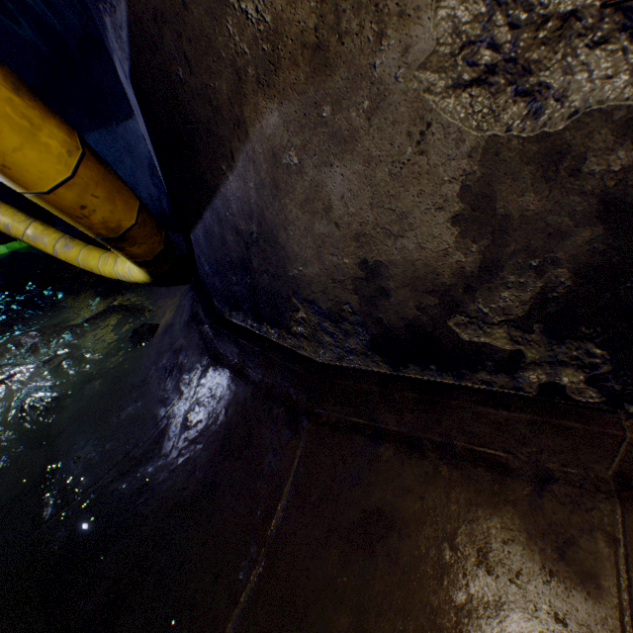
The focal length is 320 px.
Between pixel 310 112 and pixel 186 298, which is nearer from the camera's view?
pixel 310 112

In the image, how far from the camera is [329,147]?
1.04 meters

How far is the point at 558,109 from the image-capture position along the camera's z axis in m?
0.77

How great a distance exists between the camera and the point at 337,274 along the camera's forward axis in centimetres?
129

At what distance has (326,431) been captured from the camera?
1.53 meters

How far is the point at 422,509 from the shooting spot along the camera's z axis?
49.5 inches

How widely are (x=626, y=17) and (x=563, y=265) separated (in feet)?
1.84

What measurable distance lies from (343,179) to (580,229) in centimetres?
71

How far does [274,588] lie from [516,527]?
954mm

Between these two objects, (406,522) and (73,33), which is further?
(73,33)

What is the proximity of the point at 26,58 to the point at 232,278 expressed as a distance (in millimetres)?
7014

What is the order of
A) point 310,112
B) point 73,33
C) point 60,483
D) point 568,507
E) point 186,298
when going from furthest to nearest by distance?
point 73,33
point 186,298
point 60,483
point 568,507
point 310,112

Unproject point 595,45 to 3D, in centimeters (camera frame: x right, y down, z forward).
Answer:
(61, -60, 70)

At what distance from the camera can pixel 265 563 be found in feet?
4.36

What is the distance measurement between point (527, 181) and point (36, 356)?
14.0 ft

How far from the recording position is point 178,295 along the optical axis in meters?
3.63

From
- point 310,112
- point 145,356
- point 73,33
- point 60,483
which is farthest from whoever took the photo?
point 73,33

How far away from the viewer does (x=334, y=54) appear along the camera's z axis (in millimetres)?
897

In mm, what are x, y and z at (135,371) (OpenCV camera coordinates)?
(-1583, 479, 2760)

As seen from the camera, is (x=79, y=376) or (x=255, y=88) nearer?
(x=255, y=88)

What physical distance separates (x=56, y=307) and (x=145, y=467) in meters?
3.73

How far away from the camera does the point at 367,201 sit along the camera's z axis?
1.08m

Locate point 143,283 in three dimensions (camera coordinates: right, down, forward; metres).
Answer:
(-2.26, -0.43, 4.14)
